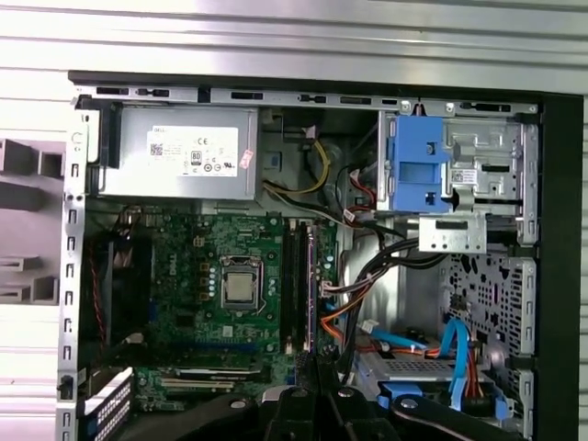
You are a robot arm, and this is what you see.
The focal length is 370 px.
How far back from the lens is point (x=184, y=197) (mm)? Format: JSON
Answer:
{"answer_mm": 319}
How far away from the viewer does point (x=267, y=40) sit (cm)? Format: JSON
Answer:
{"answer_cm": 47.9}
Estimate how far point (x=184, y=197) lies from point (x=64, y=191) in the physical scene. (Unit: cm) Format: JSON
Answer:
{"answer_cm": 9.5}
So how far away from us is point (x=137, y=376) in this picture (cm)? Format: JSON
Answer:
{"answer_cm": 44.8}
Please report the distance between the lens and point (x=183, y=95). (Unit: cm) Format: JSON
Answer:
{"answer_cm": 30.4}
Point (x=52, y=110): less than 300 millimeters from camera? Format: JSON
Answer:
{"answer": false}
